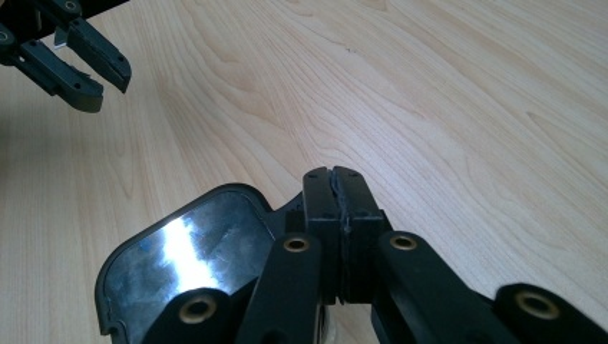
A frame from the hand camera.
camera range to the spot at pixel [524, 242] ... 0.182 m
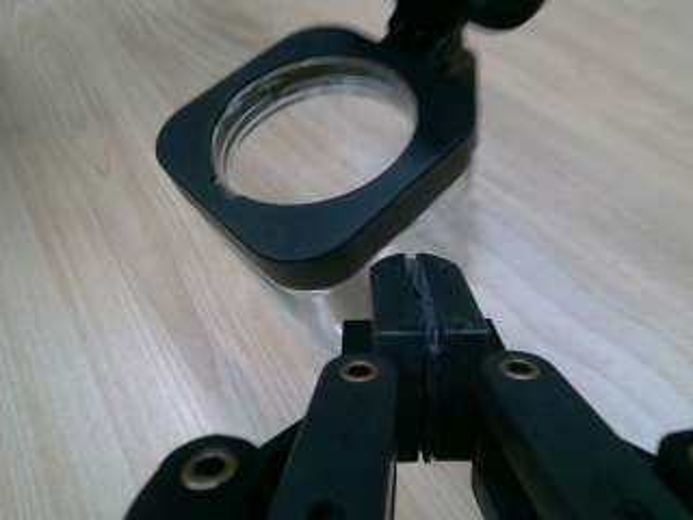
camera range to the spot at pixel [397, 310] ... 0.085 m
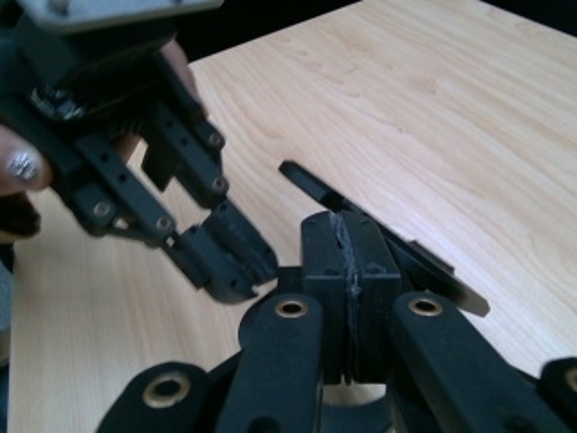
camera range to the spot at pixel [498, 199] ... 0.291 m
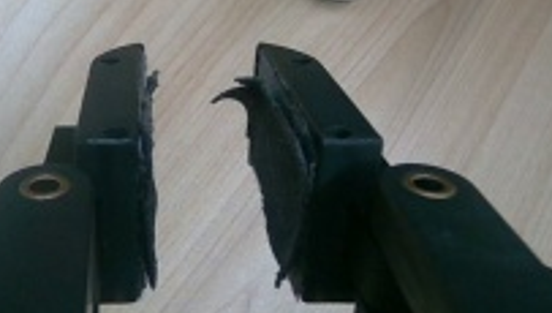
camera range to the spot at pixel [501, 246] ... 0.072 m
